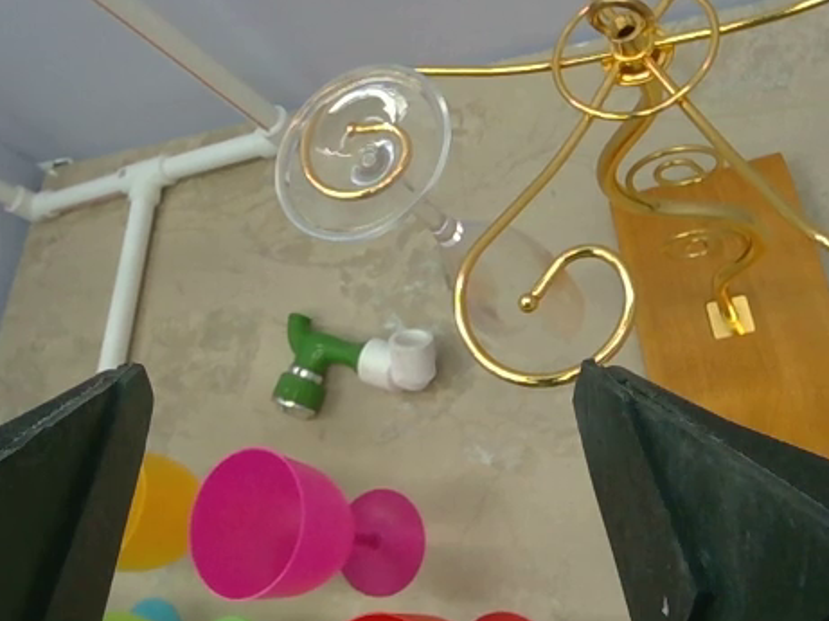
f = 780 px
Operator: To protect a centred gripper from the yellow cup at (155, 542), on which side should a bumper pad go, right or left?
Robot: left
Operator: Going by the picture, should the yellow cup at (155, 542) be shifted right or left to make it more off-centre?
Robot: left
